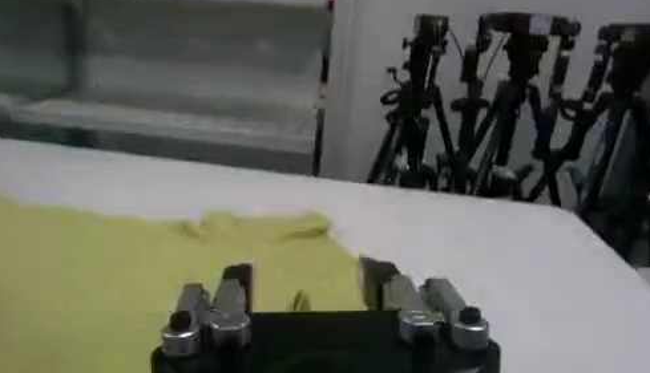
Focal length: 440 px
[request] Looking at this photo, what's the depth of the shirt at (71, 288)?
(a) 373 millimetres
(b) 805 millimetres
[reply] (a) 373 millimetres
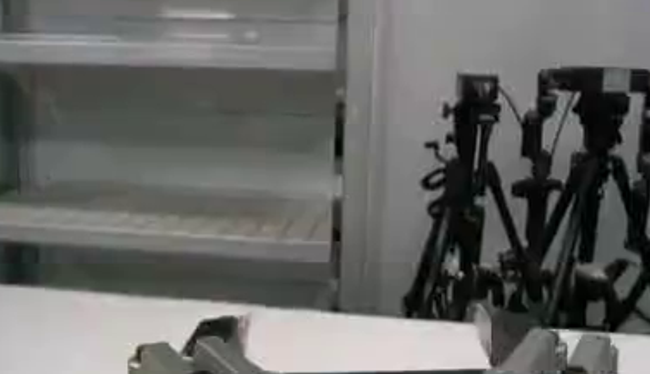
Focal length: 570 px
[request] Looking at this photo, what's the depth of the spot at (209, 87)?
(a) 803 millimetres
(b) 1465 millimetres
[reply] (b) 1465 millimetres
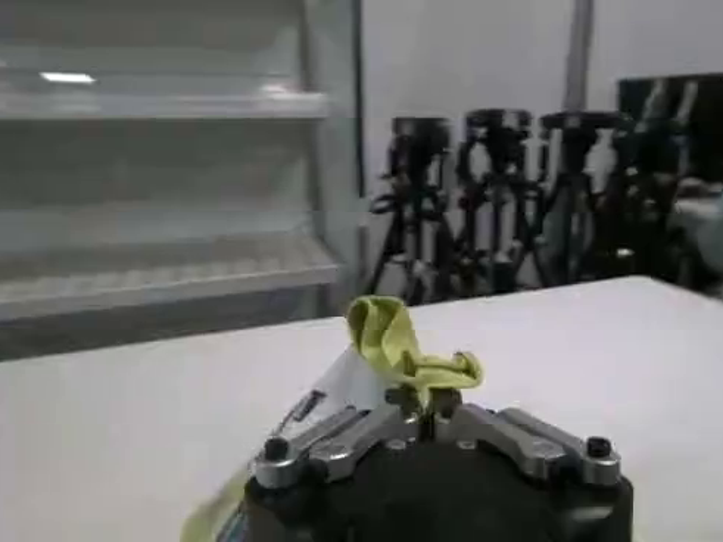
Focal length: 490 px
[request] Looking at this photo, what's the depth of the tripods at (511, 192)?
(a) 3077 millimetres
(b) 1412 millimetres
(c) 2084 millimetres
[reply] (b) 1412 millimetres
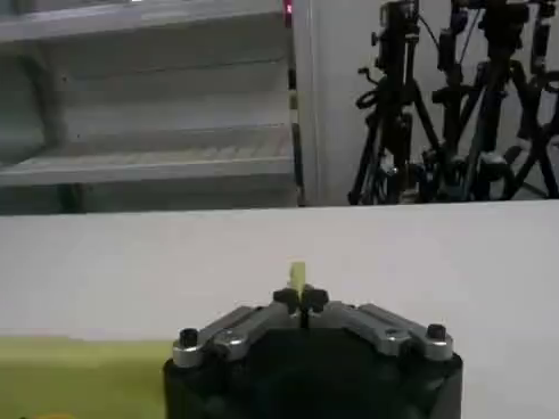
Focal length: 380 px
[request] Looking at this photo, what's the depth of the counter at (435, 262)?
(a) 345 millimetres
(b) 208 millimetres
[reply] (a) 345 millimetres
